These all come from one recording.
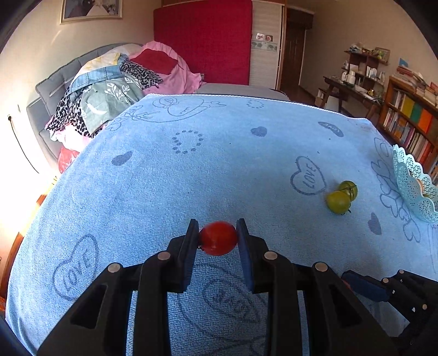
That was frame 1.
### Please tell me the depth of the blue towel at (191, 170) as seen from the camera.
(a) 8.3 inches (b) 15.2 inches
a

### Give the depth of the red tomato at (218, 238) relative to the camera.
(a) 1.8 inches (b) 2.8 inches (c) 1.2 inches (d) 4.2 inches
d

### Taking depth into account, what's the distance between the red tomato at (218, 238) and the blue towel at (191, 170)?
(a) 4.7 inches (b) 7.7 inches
a

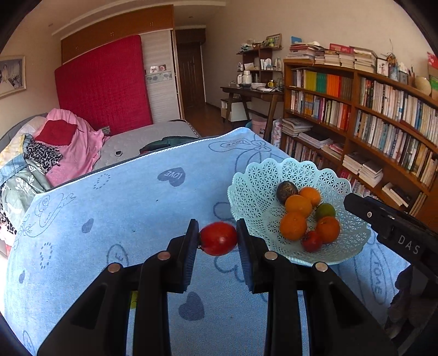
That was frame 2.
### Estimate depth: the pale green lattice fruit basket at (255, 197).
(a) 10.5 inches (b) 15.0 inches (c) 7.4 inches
a

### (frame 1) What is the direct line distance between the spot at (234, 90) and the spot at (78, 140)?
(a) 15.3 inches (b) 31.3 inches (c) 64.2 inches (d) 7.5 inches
c

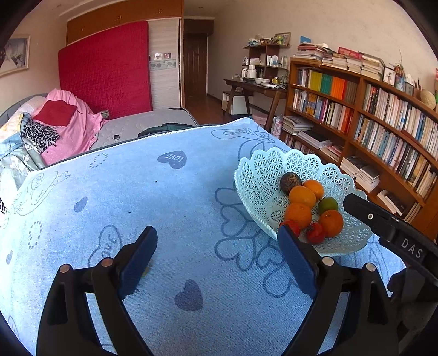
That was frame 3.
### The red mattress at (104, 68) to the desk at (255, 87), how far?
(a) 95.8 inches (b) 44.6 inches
a

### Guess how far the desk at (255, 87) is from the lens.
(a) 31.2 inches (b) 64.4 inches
b

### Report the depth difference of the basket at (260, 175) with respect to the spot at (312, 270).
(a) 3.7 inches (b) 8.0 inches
b

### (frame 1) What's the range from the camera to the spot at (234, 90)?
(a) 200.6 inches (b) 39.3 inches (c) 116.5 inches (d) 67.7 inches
d

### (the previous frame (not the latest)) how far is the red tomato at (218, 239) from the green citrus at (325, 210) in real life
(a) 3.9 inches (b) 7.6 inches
b

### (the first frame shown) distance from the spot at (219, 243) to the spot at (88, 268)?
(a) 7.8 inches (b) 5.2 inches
b

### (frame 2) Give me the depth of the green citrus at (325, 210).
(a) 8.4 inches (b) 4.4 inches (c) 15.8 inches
a

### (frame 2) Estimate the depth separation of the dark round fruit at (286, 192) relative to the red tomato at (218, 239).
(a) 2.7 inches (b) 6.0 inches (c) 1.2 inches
b

